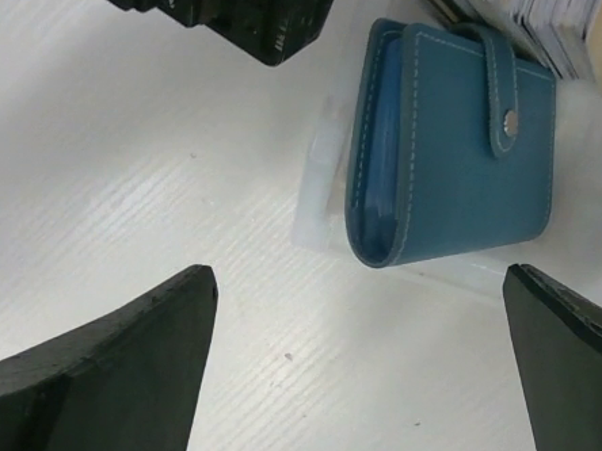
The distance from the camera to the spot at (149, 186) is 270 mm.
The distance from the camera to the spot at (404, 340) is 271 mm.
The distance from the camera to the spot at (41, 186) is 275 mm.
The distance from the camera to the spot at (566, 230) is 254 mm.
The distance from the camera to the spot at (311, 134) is 258 mm.
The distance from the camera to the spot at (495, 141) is 184 mm.
